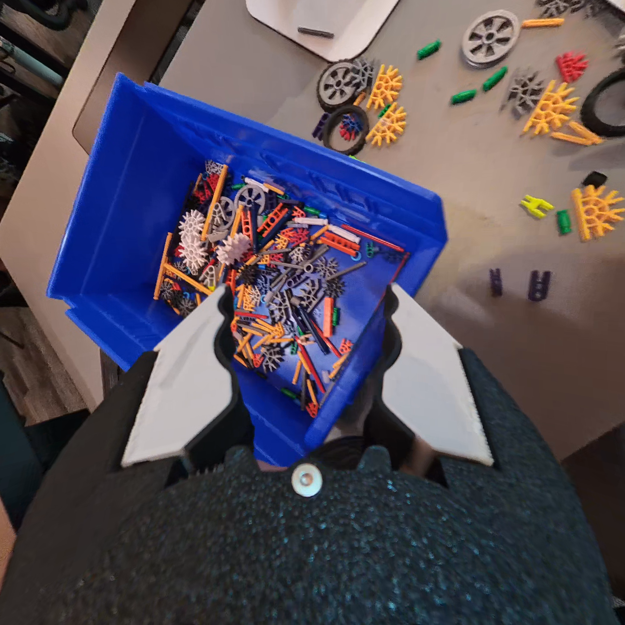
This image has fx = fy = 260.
**Question:** Which lies at a shorter distance from the camera: the spot at pixel (459, 33) or the spot at pixel (102, 32)? Reply in plain English.
**Answer:** Checking the spot at pixel (459, 33) against the spot at pixel (102, 32), the one with less depth is the spot at pixel (459, 33).

**Question:** I'd like the distance from the camera to the spot at pixel (162, 430). No need to be exact. Reply in plain English.
**Answer:** In this image, the depth of the spot at pixel (162, 430) is roughly 0.06 m.

**Question:** Estimate the true distance between the spot at pixel (102, 32) and the spot at pixel (485, 103). No need to be exact. Reply in plain English.
**Answer:** The segment joining the spot at pixel (102, 32) and the spot at pixel (485, 103) has a length of 0.52 m.

**Question:** What's the straight distance from the spot at pixel (175, 476) over to the spot at pixel (619, 1)? No need to be exact. Reply in plain English.
**Answer:** The actual distance between the spot at pixel (175, 476) and the spot at pixel (619, 1) is close to 0.37 m.

**Question:** Out of the spot at pixel (26, 274) and the spot at pixel (175, 476), which one is the farther away? Reply in plain English.
**Answer:** Between the spot at pixel (26, 274) and the spot at pixel (175, 476), the object deeper in the scene is the spot at pixel (26, 274).

